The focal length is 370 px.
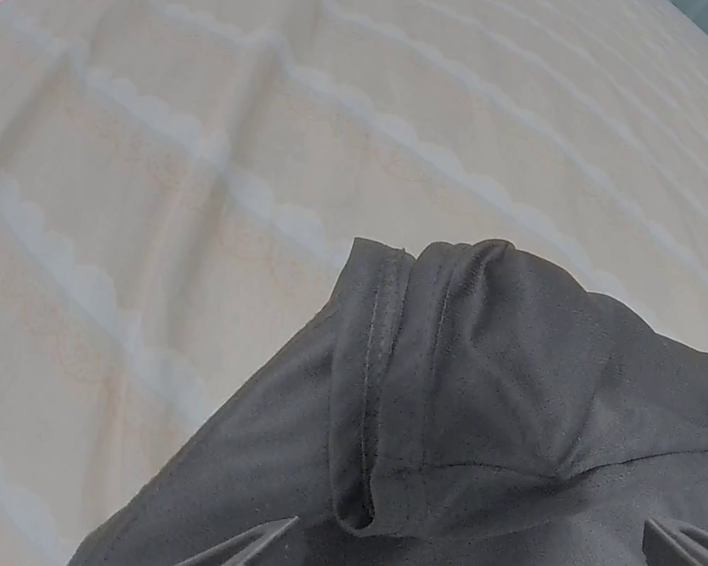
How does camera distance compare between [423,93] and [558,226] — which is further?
[423,93]

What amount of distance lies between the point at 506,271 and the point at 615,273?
86 millimetres

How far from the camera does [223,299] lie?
13.9 cm

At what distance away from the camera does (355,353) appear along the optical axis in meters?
0.12

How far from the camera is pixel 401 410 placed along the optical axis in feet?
0.38

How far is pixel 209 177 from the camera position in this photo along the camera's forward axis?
0.16 meters

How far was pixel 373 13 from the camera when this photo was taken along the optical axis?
0.24m

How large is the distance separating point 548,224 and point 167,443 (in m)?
0.19

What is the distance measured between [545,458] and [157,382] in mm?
140

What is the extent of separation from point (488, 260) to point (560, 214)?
7.6cm

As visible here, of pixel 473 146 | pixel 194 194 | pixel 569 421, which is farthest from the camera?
pixel 473 146

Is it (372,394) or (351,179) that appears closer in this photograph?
(372,394)

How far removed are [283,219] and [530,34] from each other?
279 millimetres

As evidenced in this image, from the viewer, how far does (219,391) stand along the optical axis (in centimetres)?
12.5

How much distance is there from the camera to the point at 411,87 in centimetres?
20.5

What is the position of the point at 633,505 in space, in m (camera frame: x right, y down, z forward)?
(0.112, 0.092, 0.106)

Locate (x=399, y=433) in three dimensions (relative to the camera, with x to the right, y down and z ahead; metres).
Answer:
(0.013, 0.048, 0.114)

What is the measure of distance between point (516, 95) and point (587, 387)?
0.20m

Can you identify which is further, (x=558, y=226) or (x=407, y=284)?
(x=558, y=226)

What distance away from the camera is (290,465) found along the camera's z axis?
108 mm

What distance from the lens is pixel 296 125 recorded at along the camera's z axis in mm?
181

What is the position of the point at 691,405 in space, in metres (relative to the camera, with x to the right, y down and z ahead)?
(0.166, 0.058, 0.127)

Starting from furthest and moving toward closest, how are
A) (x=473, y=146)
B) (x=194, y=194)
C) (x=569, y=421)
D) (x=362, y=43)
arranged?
(x=362, y=43)
(x=473, y=146)
(x=194, y=194)
(x=569, y=421)
